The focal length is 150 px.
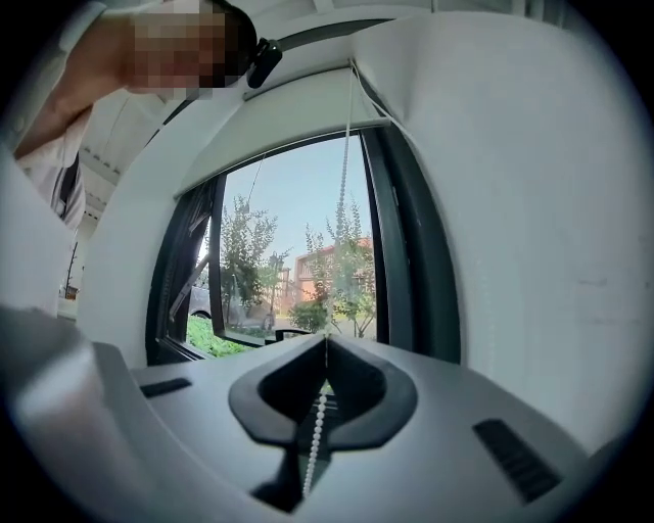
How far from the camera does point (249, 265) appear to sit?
0.536 metres

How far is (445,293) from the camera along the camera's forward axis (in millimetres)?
158

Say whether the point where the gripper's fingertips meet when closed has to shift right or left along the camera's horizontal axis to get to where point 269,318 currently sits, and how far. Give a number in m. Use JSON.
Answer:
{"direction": "left", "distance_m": 0.194}

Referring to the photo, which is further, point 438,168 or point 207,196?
point 207,196

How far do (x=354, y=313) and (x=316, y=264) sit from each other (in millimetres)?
181

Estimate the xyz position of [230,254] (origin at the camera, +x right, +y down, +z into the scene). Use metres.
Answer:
(-0.392, -0.017, 0.565)

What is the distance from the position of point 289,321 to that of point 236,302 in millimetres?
245

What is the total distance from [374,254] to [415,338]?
25.1 cm

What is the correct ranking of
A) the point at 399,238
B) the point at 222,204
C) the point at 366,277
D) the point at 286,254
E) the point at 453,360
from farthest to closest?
the point at 222,204 > the point at 286,254 > the point at 366,277 > the point at 399,238 > the point at 453,360

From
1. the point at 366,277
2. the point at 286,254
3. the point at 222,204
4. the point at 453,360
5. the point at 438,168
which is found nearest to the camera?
the point at 453,360

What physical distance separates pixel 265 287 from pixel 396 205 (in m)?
0.471

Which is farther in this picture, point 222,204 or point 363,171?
point 222,204

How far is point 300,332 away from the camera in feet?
1.500

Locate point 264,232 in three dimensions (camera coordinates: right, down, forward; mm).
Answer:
(-226, -96, 525)

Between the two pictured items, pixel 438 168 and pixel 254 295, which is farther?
pixel 254 295

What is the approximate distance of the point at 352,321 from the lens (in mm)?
413

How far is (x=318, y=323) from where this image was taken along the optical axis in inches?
17.69

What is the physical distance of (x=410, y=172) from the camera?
22.3 centimetres

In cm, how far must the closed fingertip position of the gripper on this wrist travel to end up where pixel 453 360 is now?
17.0

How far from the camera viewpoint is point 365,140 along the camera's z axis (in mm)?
324

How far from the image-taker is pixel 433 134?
5.83 inches

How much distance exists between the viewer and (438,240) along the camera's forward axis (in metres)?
0.179

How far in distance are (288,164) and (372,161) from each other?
36.9 cm

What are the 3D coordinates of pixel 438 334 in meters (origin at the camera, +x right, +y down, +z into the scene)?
(0.131, 0.089, 0.147)

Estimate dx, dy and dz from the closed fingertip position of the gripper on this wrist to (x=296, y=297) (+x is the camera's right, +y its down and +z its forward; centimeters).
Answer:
(-8.9, 7.0, 37.0)

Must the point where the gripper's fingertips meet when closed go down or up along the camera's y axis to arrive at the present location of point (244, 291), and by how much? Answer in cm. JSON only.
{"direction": "down", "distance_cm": 7.1}

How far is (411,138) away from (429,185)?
0.116 m
